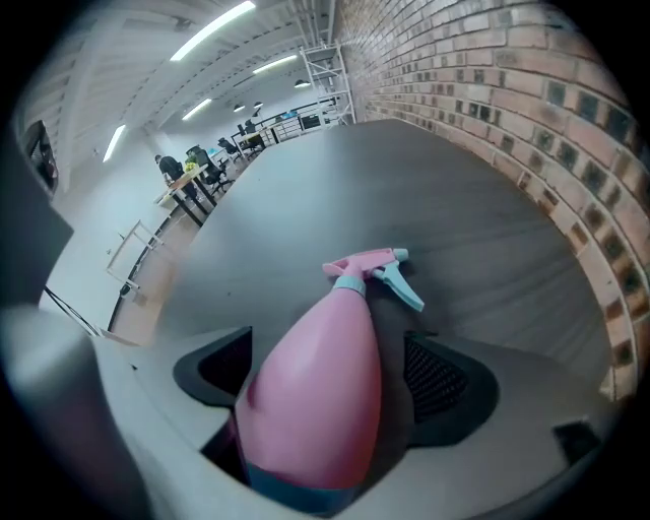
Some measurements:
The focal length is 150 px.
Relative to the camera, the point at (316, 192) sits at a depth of 30.7 centimeters.
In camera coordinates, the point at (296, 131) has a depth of 449.6 centimeters.
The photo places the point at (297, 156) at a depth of 50.2 centimeters.
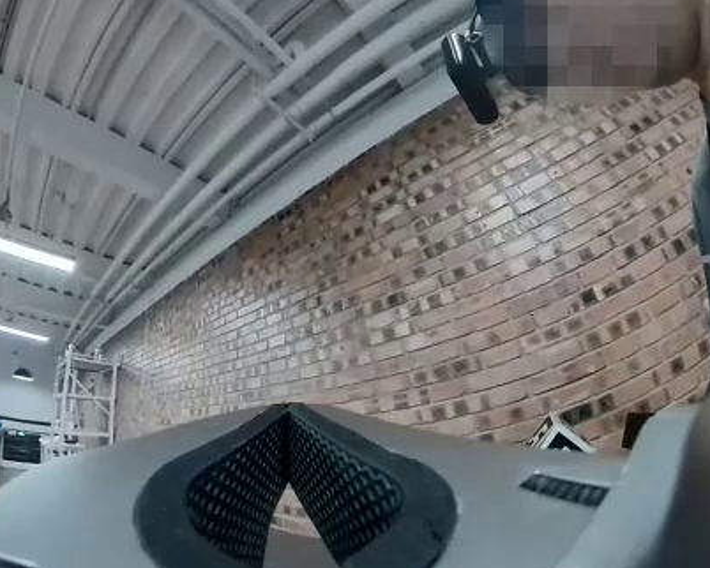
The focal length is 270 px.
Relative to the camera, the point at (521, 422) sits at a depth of 75.4 centimeters.
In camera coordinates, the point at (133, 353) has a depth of 231.1 centimeters.
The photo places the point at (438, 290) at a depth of 100.4 centimeters.
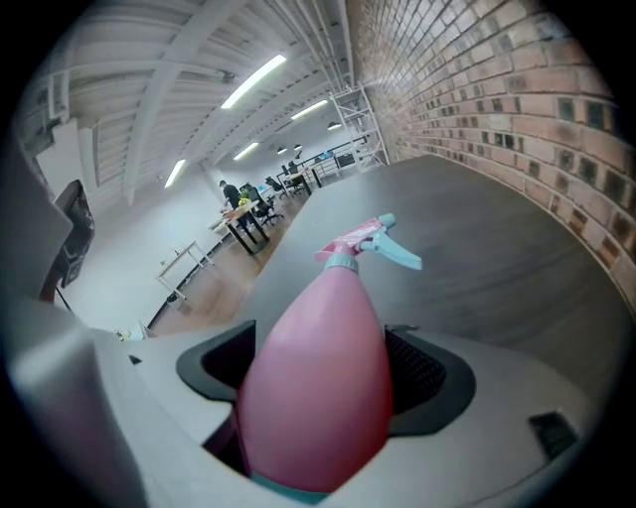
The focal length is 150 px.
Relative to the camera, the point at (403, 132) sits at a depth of 124.5 centimeters.
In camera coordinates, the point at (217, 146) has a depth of 393.3 centimeters.
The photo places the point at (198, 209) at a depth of 405.5 centimeters.
